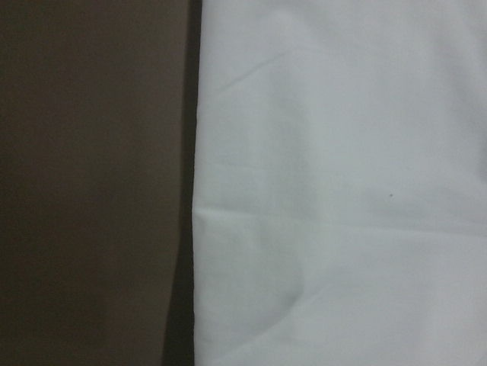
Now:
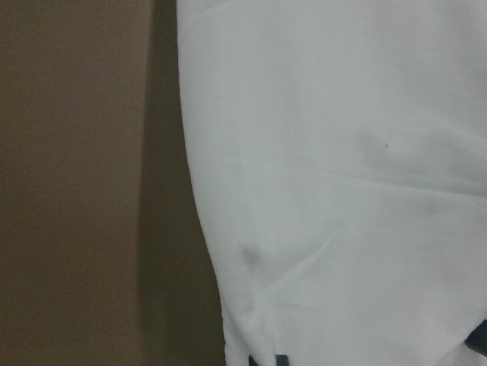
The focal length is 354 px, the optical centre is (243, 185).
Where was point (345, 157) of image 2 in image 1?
[350, 216]
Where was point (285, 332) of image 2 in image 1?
out of view
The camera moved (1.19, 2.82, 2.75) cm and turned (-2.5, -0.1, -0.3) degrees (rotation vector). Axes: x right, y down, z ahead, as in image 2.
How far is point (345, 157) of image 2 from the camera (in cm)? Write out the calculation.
In image 1: (350, 216)
Lens distortion: small
With the camera's turn undone = (350, 216) rotated by (2.5, 0.1, 0.3) degrees = (350, 201)
Shift in y = 201 - 157 = 44 px
Pixels from centre = 201 - 185 = 16 px
Depth = (focal length · move down - pixels from centre · move ahead) / shift = (354 · 2.82 - 16 · 2.75) / 44 = (998.28 - 44) / 44 = 954.28 / 44 = 21.7 cm
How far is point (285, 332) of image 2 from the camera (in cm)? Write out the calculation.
In image 1: out of view, so can't triangulate
Depth by eye ≈ 18.6 cm
